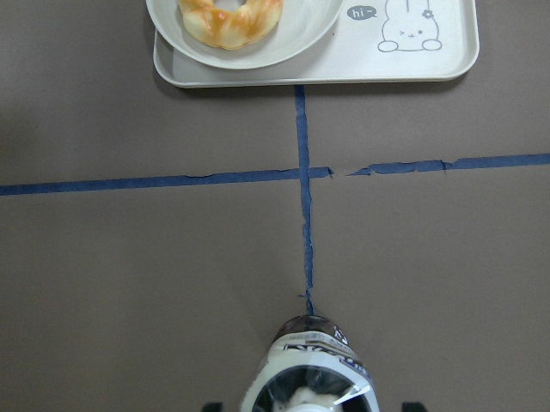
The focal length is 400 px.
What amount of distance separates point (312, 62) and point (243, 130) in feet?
0.312

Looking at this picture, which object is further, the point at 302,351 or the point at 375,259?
the point at 375,259

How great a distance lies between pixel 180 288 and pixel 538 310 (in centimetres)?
30.8

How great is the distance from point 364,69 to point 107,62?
26.0 cm

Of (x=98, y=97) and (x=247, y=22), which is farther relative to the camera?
(x=98, y=97)

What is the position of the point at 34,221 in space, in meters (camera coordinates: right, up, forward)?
(-0.232, -0.016, 0.381)

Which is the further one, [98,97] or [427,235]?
[98,97]

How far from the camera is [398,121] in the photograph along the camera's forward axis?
1.218ft

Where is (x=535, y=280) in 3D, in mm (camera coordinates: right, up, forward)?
(221, -64, 337)

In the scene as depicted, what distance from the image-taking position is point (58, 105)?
1.322 ft

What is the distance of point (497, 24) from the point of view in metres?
0.382

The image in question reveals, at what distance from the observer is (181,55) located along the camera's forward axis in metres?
0.398

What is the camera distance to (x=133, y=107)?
39.6cm

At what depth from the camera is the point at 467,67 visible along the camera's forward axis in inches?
14.31

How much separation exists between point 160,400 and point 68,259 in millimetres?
154

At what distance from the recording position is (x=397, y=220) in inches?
13.96

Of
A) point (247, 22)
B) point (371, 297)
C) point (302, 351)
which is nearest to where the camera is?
point (302, 351)

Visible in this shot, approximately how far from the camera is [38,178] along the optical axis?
38.9 centimetres

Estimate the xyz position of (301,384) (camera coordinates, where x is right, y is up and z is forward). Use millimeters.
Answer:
(11, -76, 168)

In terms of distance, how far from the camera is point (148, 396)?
0.344m

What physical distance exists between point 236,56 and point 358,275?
237 millimetres

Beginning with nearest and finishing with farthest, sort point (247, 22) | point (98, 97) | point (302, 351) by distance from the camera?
point (302, 351)
point (247, 22)
point (98, 97)

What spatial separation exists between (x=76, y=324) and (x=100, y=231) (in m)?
0.086
